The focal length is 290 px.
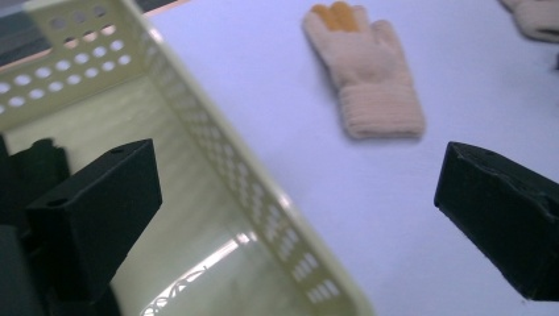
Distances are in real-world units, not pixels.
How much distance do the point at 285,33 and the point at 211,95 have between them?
122mm

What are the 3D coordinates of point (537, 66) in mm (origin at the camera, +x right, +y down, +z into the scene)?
(294, -105, 324)

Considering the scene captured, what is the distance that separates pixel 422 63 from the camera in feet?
1.03

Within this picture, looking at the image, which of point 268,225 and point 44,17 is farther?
point 44,17

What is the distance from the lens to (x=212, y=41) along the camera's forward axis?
12.36 inches

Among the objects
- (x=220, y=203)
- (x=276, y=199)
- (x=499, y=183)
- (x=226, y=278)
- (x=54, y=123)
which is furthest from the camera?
(x=54, y=123)

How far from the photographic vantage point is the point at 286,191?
23.0 centimetres

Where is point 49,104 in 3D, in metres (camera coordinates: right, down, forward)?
(-0.200, -0.047, 0.246)

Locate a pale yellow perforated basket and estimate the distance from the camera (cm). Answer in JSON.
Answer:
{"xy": [264, 198], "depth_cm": 15.3}

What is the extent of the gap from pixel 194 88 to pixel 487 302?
9.57 inches

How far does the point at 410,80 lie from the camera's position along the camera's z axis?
0.28 m

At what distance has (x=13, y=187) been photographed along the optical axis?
0.18 meters

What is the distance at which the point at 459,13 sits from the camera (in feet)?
1.20

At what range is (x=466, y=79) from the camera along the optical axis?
306 millimetres

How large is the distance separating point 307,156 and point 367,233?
0.08 m

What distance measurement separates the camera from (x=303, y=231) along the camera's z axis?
131 millimetres

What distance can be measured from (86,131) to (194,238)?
0.14m

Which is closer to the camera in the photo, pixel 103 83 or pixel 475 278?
pixel 475 278
